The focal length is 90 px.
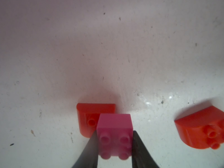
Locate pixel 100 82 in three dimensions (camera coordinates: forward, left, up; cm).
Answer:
(10.9, 1.3, 0.1)

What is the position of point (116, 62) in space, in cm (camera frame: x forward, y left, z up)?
(10.1, -0.5, 2.2)

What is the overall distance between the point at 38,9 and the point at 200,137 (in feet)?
0.686

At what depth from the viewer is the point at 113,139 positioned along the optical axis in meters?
0.080

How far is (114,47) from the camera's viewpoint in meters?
0.096

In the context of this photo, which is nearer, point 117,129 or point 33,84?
point 117,129

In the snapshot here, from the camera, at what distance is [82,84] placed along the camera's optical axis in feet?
0.362

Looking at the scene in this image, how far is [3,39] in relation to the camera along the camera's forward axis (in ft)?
0.329

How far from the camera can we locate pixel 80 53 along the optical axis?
3.94 inches

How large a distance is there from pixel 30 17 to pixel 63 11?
34mm

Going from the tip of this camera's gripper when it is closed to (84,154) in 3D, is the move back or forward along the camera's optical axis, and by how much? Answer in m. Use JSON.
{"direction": "back", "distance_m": 0.030}

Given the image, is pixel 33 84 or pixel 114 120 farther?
pixel 33 84

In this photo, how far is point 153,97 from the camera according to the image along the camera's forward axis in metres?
0.111

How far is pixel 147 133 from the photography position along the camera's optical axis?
0.417ft

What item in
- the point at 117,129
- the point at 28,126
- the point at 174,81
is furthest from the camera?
the point at 28,126

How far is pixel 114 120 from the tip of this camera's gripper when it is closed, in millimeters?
20

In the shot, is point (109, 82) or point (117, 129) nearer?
point (117, 129)

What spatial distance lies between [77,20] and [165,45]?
9.0 centimetres

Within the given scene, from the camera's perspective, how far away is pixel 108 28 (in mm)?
91

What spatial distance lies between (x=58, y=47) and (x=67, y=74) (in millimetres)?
28

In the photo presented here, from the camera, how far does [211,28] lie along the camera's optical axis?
86mm

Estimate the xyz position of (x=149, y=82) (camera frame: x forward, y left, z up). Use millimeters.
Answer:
(105, -42, 2)

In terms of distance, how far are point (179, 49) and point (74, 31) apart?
0.107 metres

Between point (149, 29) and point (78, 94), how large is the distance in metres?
0.101

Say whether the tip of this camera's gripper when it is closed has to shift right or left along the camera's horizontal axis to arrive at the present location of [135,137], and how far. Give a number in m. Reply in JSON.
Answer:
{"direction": "right", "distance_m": 0.019}

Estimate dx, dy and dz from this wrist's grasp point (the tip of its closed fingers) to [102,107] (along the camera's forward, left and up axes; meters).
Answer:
(0.015, 0.013, 0.024)

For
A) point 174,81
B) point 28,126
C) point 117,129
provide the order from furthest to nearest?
point 28,126, point 174,81, point 117,129
